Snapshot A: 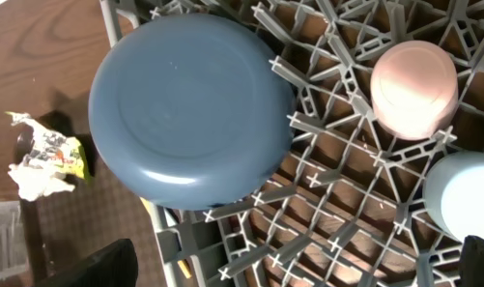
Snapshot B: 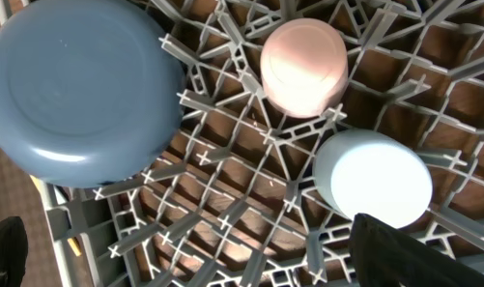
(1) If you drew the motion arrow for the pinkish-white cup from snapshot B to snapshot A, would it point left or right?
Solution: Right
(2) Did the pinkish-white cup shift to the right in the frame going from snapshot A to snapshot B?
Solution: No
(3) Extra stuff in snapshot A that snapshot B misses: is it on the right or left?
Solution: Left
